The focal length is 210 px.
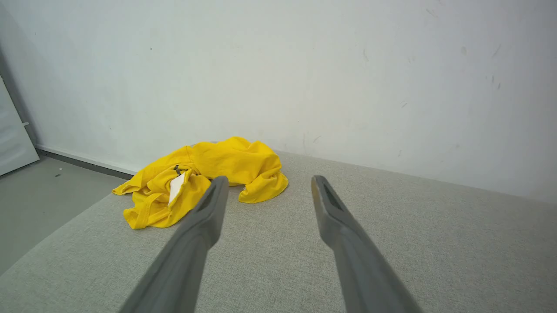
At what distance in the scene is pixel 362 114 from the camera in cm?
54.8

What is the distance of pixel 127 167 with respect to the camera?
3.087ft

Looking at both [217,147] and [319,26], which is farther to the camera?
[319,26]

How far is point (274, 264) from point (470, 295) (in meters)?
0.206

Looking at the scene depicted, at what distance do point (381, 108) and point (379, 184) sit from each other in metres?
0.229

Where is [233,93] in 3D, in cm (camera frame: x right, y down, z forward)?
(-12.6, -17.5, 63.0)

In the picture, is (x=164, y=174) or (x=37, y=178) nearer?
(x=164, y=174)

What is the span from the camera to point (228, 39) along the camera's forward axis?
0.567 meters

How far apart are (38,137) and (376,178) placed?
1.607 metres

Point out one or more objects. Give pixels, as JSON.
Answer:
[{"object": "pale panel", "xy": [13, 139]}]

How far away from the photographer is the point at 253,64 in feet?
1.893

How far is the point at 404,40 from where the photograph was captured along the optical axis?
45.2cm

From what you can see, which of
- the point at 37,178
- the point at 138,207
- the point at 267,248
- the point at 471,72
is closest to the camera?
the point at 267,248

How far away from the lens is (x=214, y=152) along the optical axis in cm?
32.6

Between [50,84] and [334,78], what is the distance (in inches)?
45.06

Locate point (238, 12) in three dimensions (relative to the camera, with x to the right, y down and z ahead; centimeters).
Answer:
(-9.5, -35.4, 52.9)

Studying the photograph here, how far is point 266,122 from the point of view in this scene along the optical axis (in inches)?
25.25

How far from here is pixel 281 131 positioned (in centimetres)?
64.0
